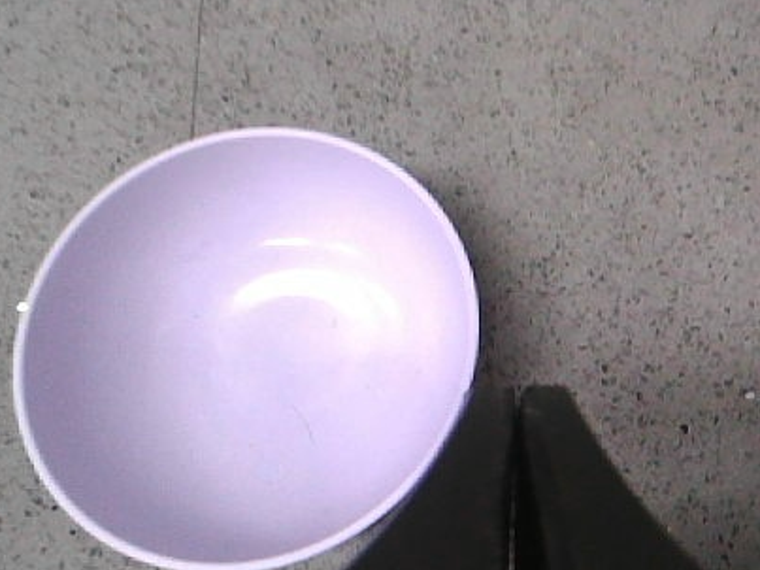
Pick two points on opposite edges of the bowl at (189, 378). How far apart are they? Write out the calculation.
True span: about 13.6 cm
Endpoints: (30, 458), (460, 243)
Apparent span = sqrt((460 - 30)^2 + (458 - 243)^2) = 481 px
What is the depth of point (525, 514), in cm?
9.7
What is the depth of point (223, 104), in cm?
37.0
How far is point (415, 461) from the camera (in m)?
0.268
